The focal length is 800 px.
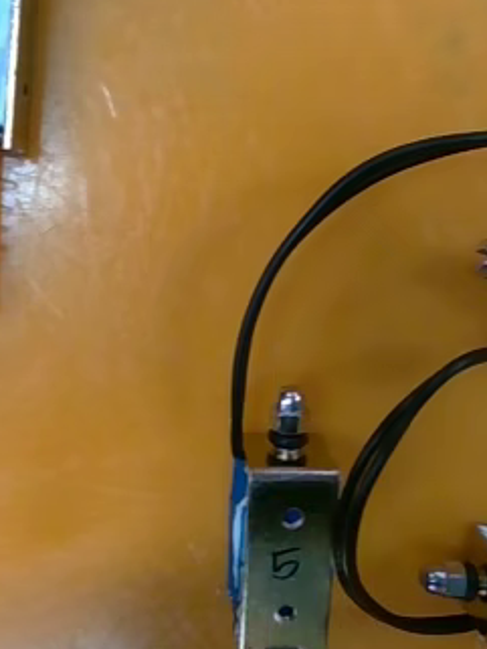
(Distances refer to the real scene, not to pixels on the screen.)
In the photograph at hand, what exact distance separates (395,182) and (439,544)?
0.060 m

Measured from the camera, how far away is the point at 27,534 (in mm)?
126

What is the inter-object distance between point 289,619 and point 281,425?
2.8 cm

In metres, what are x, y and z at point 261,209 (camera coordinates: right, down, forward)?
(0.003, -0.017, 0.120)

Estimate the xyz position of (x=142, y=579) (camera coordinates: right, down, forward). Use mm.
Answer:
(-16, 41, 129)

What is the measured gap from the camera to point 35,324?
0.394 feet

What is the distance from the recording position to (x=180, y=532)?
128 mm

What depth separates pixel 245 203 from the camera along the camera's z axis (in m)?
0.120

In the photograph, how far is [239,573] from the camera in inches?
4.58

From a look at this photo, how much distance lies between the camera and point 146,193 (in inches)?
4.65

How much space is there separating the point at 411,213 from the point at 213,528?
59mm

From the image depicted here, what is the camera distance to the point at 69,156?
116mm

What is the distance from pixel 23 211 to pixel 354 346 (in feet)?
0.179

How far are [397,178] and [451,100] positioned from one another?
0.047ft

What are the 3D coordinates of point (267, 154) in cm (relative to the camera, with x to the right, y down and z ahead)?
(0.4, -2.5, 11.9)

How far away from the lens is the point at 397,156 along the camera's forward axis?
0.387ft

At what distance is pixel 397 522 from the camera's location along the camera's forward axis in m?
0.131
